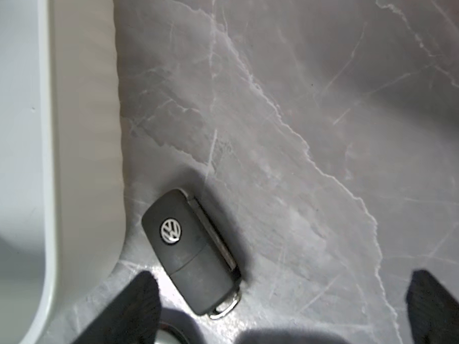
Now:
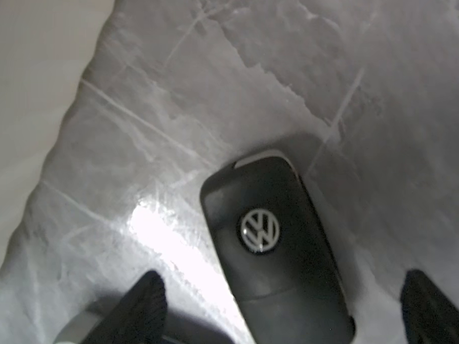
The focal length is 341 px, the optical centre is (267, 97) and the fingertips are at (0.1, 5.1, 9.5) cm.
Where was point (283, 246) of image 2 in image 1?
[184, 236]
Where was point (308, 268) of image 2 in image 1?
[199, 245]
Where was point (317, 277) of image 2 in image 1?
[205, 250]
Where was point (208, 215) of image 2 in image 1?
[146, 232]
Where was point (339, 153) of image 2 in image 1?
[215, 178]
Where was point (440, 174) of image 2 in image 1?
[270, 175]
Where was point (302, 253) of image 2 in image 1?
[194, 238]
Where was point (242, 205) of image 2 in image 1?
[159, 220]
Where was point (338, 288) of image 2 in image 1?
[221, 255]
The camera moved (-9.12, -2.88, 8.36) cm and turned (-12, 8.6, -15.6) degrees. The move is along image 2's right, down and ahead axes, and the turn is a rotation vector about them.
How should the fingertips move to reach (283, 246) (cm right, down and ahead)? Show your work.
In image 1: (184, 236)
Lens distortion: small
Corrected for the turn = (184, 236) rotated by (12, -8.6, 15.6) degrees = (108, 130)
Disparity in x = 108 - 283 = -175 px
Pixels from centre = 108 - 267 = -159 px
Depth = (focal length * move right - pixels from centre * move ahead) / disparity = (341 * (-9.12) - (-159) * 8.36) / (-175) = (-3109.92 - (-1329.24)) / (-175) = -1780.68 / (-175) = 10.2 cm
Right of the camera ≈ 0.5 cm
Down from the camera ≈ 4.2 cm
From the fingertips = (right, down, depth) - fingertips = (0.5, 4.2, 10.2) - (0.1, 5.1, 9.5) = (0.4, -0.9, 0.7) cm
Would the fingertips close on that exact spot? maybe
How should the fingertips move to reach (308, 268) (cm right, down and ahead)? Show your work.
In image 1: (199, 245)
Lens distortion: small
Corrected for the turn = (199, 245) rotated by (12, -8.6, 15.6) degrees = (122, 142)
Disparity in x = 122 - 308 = -186 px
Pixels from centre = 122 - 267 = -145 px
Depth = (focal length * move right - pixels from centre * move ahead) / disparity = (341 * (-9.12) - (-145) * 8.36) / (-186) = (-3109.92 - (-1212.2)) / (-186) = -1897.72 / (-186) = 10.2 cm
Right of the camera ≈ 1.2 cm
Down from the camera ≈ 4.8 cm
From the fingertips = (right, down, depth) - fingertips = (1.2, 4.8, 10.2) - (0.1, 5.1, 9.5) = (1.1, -0.3, 0.7) cm
Would the fingertips close on that exact spot? maybe
